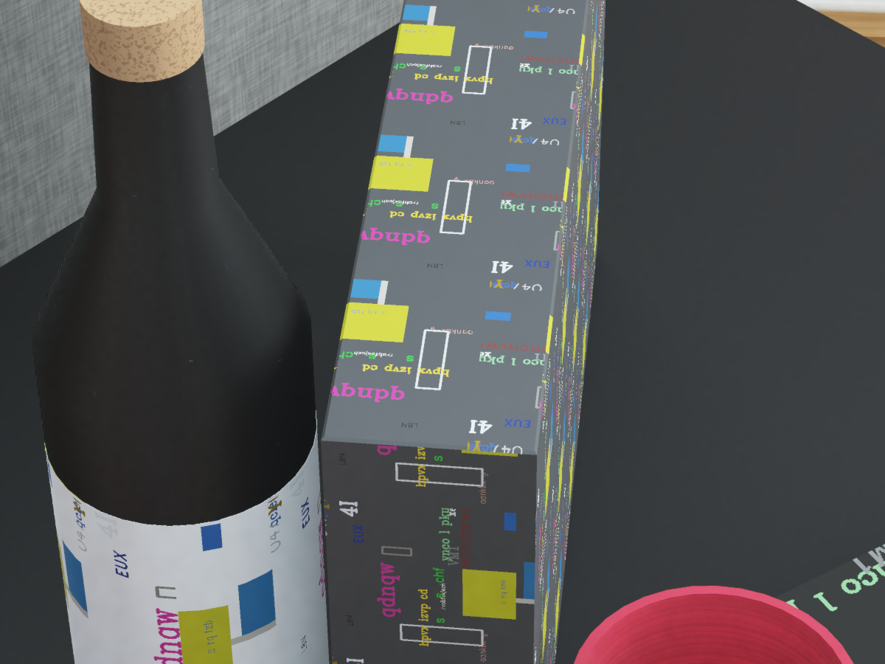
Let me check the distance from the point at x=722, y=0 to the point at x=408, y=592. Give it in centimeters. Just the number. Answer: 49.3
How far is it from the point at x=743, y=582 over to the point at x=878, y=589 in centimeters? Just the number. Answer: 6.0
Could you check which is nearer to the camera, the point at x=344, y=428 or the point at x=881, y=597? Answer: point at x=344, y=428
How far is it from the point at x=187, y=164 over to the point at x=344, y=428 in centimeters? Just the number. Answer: 7.8
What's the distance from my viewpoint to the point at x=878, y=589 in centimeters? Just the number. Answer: 96.4
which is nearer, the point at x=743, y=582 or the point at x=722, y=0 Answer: point at x=743, y=582
